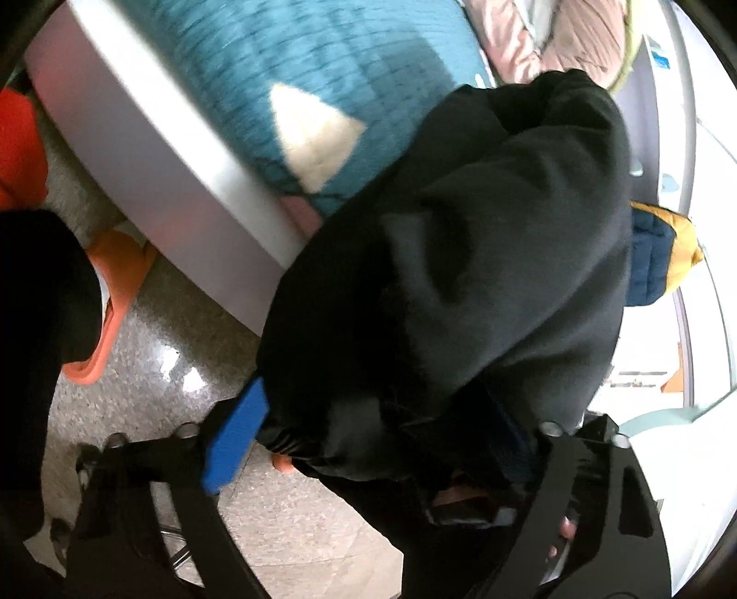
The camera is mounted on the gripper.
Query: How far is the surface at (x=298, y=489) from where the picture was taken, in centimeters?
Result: The camera is 58.5 centimeters from the surface at (x=298, y=489).
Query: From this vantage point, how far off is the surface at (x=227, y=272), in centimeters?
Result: Around 13.5 centimeters.
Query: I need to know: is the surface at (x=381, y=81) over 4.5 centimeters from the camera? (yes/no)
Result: Yes.
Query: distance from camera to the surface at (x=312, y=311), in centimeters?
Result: I'd say 10.1 centimeters.
